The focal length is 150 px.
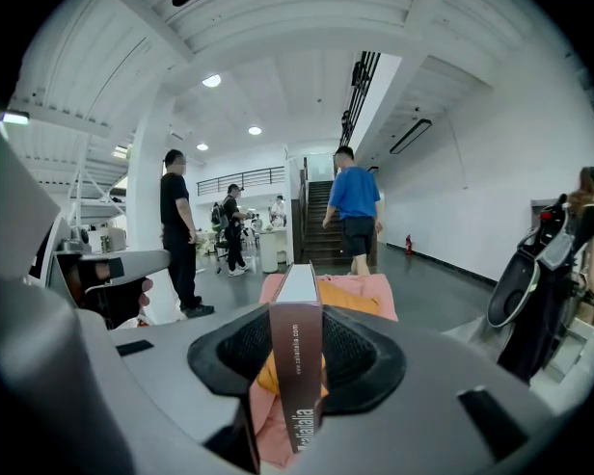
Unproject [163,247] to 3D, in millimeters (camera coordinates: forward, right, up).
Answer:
(1044, -1199, -92)

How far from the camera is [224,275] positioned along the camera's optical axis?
8.111ft

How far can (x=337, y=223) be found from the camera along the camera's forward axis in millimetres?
3651

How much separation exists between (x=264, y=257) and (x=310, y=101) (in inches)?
205.18

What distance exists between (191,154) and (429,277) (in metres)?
9.533

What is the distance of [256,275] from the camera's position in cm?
245.6

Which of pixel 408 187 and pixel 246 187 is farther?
pixel 246 187

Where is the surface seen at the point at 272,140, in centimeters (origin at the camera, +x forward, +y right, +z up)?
(592.4, -114.2, 448.6)

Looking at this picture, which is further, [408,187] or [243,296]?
[408,187]

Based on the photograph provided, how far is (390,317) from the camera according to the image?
0.505 m

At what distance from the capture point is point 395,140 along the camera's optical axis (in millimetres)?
2382

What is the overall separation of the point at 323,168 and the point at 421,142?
4506 millimetres

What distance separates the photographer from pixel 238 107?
371.4 cm

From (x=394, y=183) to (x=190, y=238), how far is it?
4.400m

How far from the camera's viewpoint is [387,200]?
151.68 inches

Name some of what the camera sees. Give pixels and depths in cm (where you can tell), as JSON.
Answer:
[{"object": "book", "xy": [297, 374]}, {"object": "blue shirt", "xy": [354, 211], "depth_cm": 132.7}]

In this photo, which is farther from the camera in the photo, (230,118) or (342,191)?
(230,118)

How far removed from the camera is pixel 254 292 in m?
1.802
